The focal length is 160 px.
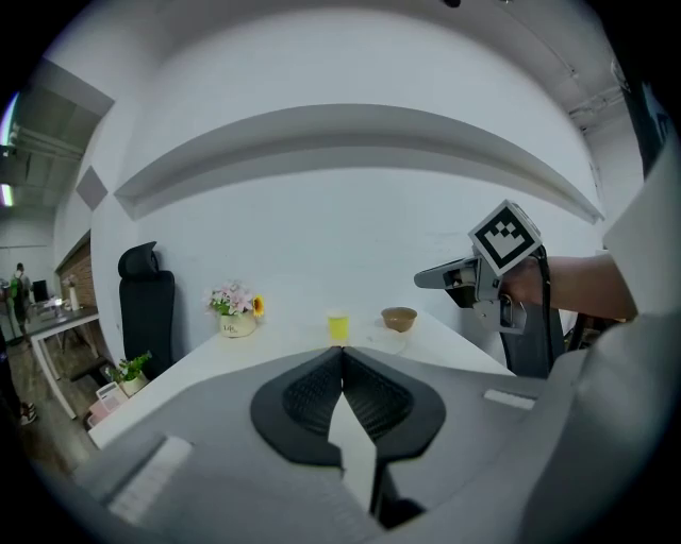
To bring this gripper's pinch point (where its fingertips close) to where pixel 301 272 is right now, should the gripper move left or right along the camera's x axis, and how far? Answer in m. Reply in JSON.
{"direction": "left", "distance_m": 0.147}

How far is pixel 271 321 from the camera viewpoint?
0.580m

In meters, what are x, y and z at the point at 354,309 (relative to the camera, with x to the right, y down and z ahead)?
(0.053, 0.147, 0.582)

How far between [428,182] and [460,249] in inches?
11.89

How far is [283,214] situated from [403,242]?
1.472ft

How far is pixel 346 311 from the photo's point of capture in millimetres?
581

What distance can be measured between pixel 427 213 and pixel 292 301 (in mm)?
612

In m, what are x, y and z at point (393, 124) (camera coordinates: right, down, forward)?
(0.194, -0.538, 0.455)

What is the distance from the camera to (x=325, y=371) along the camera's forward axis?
84 mm

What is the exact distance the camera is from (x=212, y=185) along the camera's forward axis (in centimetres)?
51.3

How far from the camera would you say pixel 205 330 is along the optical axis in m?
0.578

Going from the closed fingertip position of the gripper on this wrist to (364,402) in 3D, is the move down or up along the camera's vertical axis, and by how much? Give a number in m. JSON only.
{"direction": "down", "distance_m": 0.026}

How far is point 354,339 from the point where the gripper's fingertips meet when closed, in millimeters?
349

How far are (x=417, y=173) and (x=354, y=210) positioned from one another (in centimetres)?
30.1

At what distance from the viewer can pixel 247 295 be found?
464 mm

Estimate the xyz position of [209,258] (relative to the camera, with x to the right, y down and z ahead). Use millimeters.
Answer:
(-537, -47, 548)

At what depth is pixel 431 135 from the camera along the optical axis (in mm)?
489

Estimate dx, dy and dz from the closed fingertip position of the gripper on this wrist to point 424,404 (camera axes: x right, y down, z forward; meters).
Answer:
(0.024, -0.002, -0.063)

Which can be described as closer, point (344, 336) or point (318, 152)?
point (344, 336)

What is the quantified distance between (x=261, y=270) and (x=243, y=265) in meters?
0.079

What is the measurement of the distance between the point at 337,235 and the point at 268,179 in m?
0.340

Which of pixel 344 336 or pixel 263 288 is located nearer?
pixel 344 336

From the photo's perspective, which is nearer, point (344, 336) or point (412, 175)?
point (344, 336)

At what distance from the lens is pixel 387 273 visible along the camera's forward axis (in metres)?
0.573

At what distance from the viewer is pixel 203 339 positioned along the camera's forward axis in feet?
1.904
